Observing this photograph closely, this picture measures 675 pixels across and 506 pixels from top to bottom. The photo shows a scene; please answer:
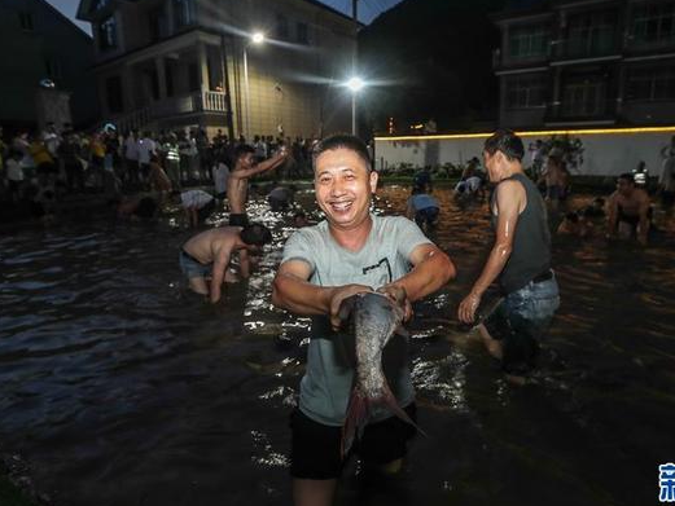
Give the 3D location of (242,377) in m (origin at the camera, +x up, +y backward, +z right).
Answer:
(-1.36, -5.04, -1.03)

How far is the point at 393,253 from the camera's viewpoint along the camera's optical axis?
2.47m

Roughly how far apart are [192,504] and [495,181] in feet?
12.0

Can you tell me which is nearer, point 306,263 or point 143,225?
point 306,263

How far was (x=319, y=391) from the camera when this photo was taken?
257cm

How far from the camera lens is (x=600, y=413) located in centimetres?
404

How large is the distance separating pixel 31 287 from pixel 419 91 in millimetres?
50178

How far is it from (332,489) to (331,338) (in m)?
0.92

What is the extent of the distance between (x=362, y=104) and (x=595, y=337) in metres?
53.9

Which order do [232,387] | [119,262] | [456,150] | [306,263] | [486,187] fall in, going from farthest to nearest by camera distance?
[456,150] → [486,187] → [119,262] → [232,387] → [306,263]

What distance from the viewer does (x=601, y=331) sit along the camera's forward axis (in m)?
5.78

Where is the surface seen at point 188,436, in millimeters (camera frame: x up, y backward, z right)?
(-1584, -4004, -1277)

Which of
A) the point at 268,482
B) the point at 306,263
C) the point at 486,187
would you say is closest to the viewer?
the point at 306,263

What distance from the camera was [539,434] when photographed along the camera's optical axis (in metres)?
3.83

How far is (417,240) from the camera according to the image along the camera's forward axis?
96.4 inches

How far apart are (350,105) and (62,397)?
3934cm

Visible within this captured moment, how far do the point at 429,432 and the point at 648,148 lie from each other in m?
26.7

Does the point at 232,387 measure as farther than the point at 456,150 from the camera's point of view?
No

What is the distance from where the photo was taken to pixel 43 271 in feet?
31.4

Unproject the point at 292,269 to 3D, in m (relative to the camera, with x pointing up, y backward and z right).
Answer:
(-0.09, -2.39, -0.23)

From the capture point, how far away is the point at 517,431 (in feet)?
12.8

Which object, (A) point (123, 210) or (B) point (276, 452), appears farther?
(A) point (123, 210)

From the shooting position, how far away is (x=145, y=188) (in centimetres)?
2078
